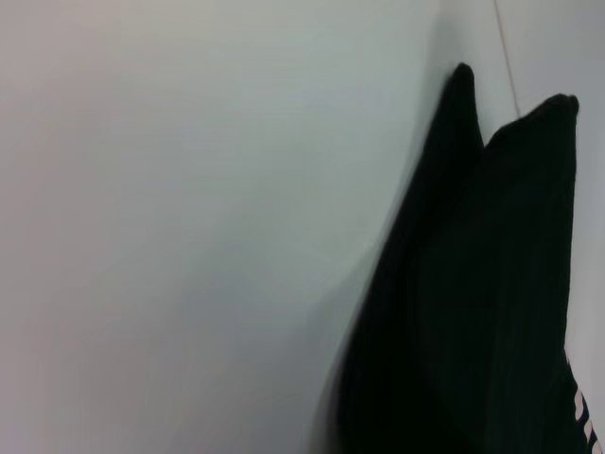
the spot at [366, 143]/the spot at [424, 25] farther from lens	The spot at [424, 25].
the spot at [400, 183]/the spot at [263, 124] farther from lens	The spot at [400, 183].
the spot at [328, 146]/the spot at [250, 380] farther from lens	The spot at [328, 146].
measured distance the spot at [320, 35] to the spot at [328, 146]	3.0 centimeters.
